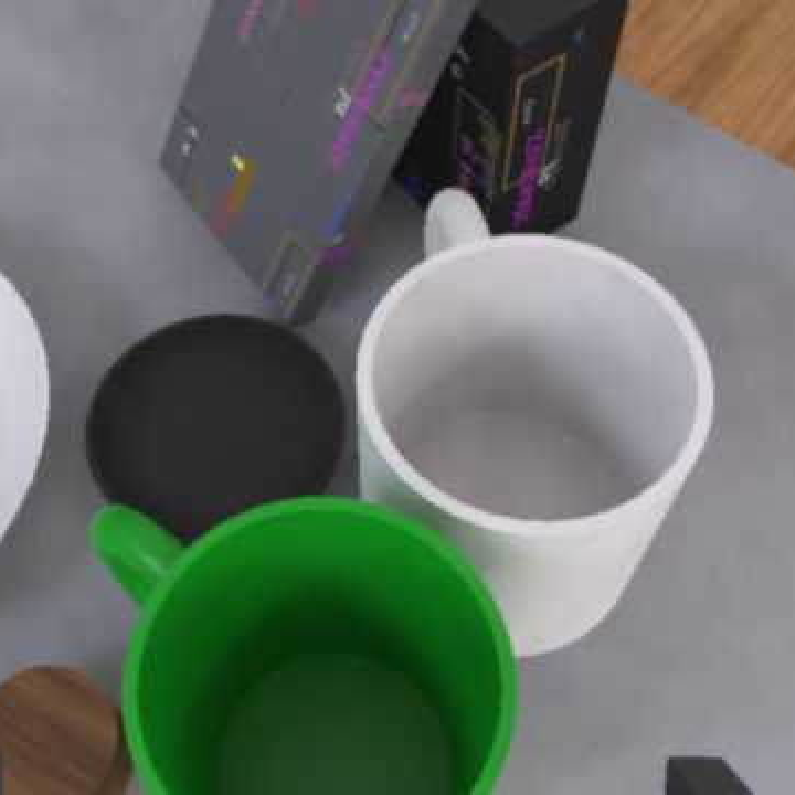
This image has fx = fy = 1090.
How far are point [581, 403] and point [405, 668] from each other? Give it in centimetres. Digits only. 8
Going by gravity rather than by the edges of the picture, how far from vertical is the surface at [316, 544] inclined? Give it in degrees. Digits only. 1
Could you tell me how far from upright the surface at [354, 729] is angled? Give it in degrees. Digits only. 90
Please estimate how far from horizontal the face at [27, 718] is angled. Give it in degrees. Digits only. 0
